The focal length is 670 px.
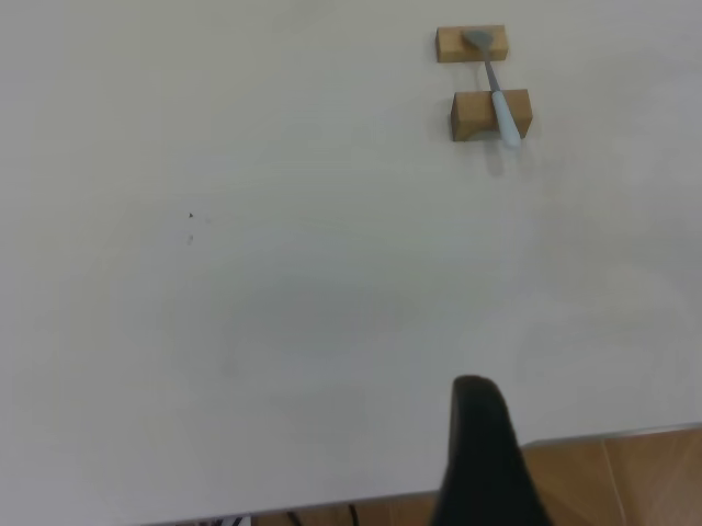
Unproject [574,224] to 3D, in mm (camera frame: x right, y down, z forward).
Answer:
(172, -38, 540)

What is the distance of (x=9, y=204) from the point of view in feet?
1.820

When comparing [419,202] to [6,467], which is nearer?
[6,467]

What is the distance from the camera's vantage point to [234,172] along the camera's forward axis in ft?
1.857

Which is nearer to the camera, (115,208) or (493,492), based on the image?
(493,492)

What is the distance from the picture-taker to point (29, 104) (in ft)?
1.970

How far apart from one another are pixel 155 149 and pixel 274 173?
0.106 metres

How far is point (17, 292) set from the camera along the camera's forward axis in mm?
519

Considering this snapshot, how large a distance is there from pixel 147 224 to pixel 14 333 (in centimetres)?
12.7

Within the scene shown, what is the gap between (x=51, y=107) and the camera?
1.965 ft

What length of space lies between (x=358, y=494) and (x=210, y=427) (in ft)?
0.370

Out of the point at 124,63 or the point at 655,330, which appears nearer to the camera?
the point at 655,330

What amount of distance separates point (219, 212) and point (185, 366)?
132 millimetres

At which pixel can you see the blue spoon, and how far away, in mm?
(499, 104), 551 mm

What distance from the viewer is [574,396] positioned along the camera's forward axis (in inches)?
18.80

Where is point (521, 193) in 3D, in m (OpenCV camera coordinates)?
(0.134, -0.064, 0.553)

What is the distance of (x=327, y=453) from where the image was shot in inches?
18.18

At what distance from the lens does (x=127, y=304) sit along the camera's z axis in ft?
1.685
